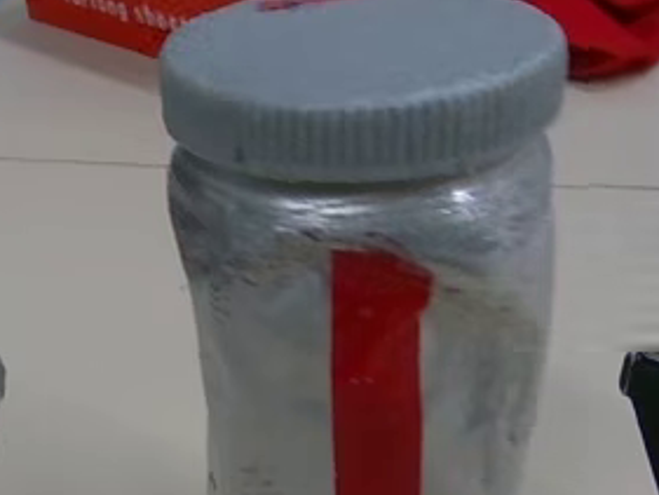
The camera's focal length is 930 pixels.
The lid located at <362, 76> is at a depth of 10.6 centimeters.
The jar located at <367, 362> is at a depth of 11.2 centimeters.
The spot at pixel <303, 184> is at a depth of 10.5 centimeters.
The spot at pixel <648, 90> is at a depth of 40.6 centimeters.
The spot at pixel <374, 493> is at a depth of 12.3 centimeters.
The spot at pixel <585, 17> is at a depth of 46.5 centimeters.
